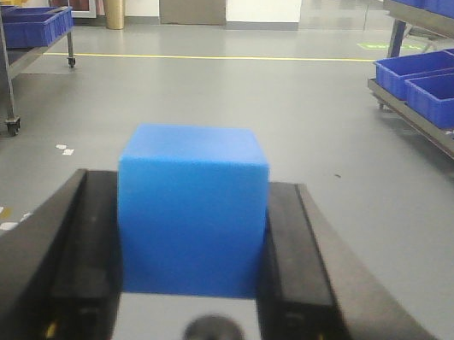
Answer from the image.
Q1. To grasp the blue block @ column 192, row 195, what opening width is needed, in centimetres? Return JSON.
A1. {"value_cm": 3.2}

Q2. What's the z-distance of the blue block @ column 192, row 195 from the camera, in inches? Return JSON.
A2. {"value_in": 3.5}

